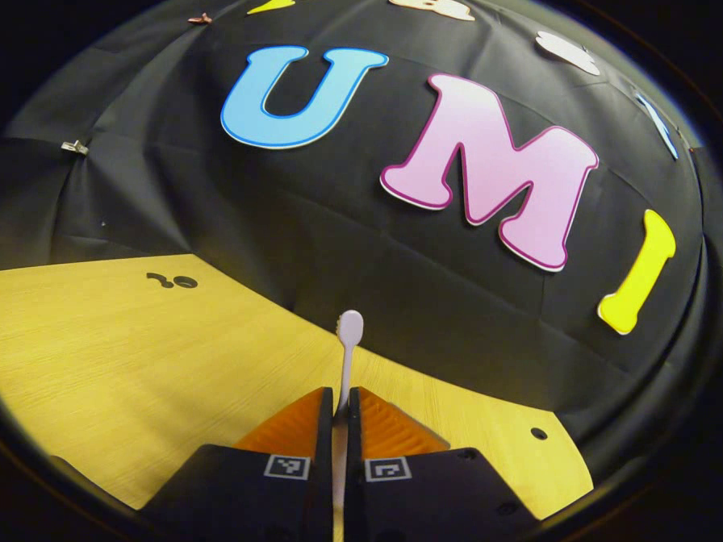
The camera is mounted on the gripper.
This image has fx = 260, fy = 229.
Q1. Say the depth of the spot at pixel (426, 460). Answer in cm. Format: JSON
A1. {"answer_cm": 6.3}

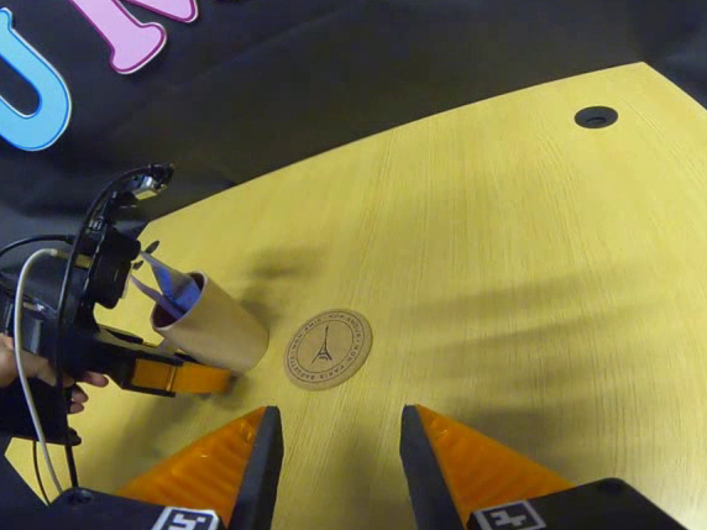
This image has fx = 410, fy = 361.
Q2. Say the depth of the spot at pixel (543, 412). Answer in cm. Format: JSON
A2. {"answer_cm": 21.3}

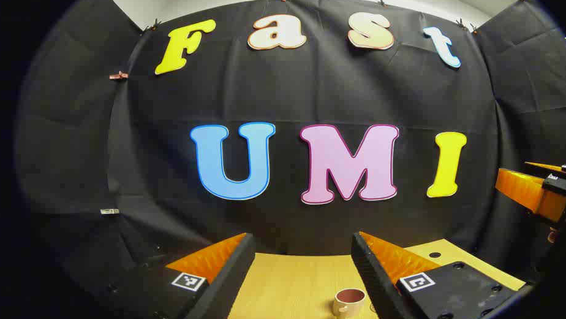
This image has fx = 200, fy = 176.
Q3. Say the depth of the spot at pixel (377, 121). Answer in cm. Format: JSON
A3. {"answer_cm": 61.7}

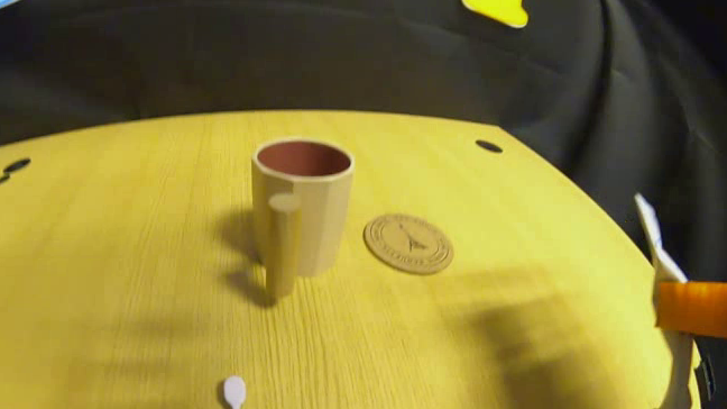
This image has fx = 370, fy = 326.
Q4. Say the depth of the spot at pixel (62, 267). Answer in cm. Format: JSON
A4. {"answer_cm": 22.9}

